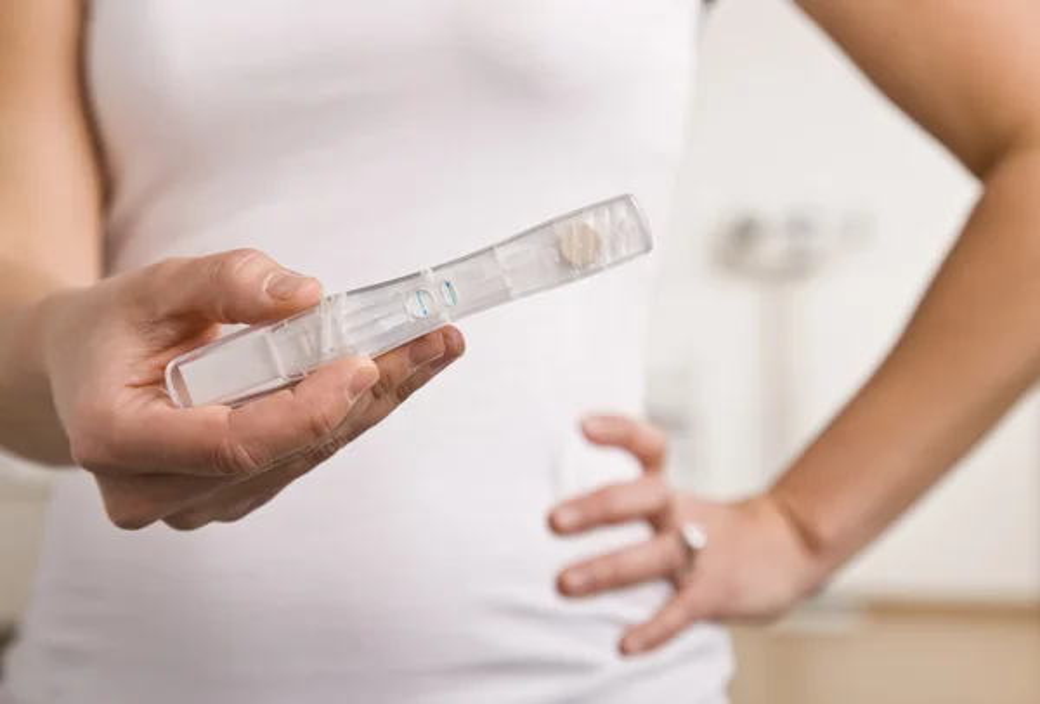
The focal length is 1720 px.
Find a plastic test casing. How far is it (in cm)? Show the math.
Pixel: (409, 304)
Opposite edges: (170, 391), (645, 221)
Apparent size = sqrt((645 - 170)**2 + (391 - 221)**2) = 505 px
Actual size ~ 14.0 cm
Depth = focal length * actual size / apparent size = 1720 * 14.0 / 505 = 47.7 cm
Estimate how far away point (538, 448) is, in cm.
65.5
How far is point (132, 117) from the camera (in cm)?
66.6
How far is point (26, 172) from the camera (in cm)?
66.8
